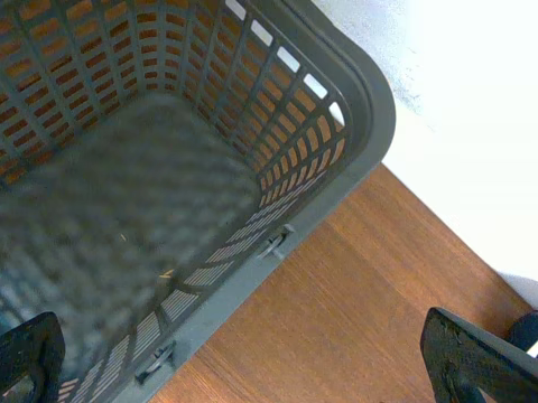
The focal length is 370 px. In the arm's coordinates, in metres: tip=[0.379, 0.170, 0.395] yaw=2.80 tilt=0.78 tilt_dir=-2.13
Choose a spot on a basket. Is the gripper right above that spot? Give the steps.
Basket: at (16, 74)
Where the gripper would land: (198, 321)
Offset right in the image ≈ -0.168 m
Offset up in the image ≈ 0.212 m
Image right, in the arm's axes = (cos(yaw), sin(yaw)) = (cos(2.80), sin(2.80)) = (-0.942, 0.335)
Image up, in the arm's axes = (-sin(yaw), cos(yaw)) = (-0.335, -0.942)
Move = offset right * image right + offset up * image up = -0.168 * (-0.942, 0.335) + 0.212 * (-0.335, -0.942) = (0.087, -0.256) m
New position = tip + move = (0.379, 0.170) + (0.087, -0.256) = (0.466, -0.086) m
Length of the move = sqrt(0.087^2 + (-0.256)^2) = 0.270 m
Lined up (within 0.02 m)? 0.270 >= 0.02, so no
